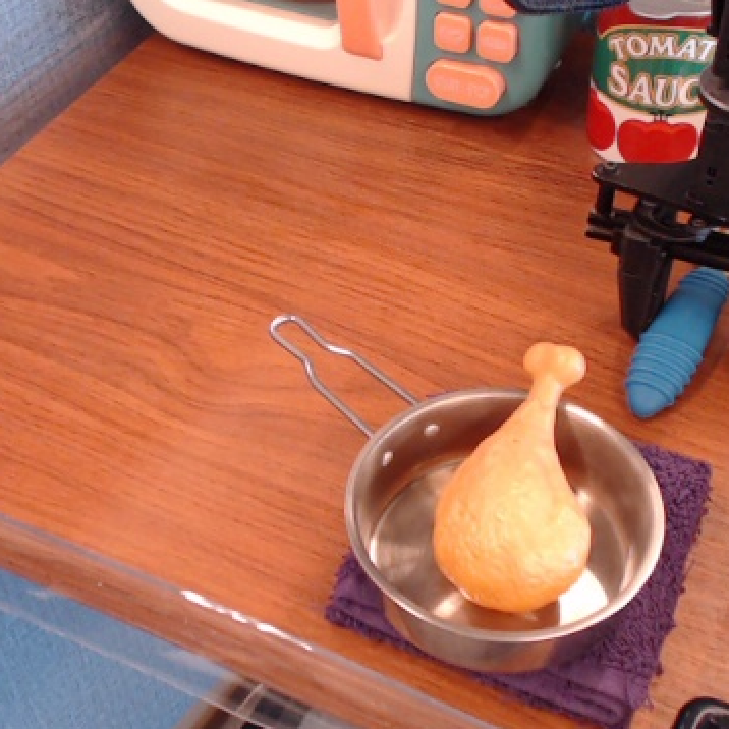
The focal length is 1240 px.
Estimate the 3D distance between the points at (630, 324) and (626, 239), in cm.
3.9
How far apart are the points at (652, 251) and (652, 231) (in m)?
0.008
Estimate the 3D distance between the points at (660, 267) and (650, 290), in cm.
1.0
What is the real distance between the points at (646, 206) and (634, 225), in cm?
0.9
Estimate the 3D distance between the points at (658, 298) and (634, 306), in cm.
2.1
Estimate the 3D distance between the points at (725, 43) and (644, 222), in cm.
7.7
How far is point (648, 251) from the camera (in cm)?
46.1
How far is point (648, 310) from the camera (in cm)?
47.9
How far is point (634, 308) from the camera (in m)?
0.481
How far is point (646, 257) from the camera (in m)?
0.463
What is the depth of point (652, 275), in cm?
46.7
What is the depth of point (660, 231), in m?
0.464
